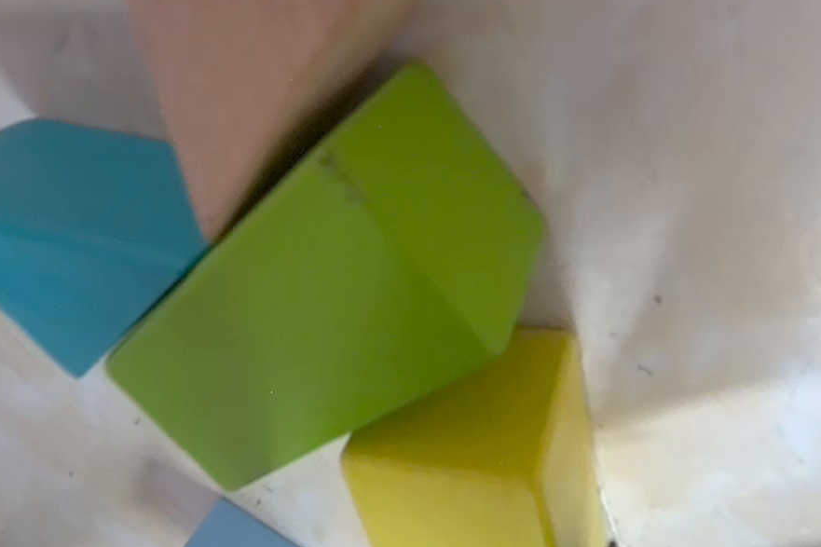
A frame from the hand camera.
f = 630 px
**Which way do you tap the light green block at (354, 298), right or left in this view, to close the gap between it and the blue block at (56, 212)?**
Left

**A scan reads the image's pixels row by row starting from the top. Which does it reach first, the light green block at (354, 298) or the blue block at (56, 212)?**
The blue block

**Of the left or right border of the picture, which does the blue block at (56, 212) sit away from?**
Right

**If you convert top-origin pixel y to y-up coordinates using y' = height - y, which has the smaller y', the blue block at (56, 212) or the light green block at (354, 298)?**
The light green block

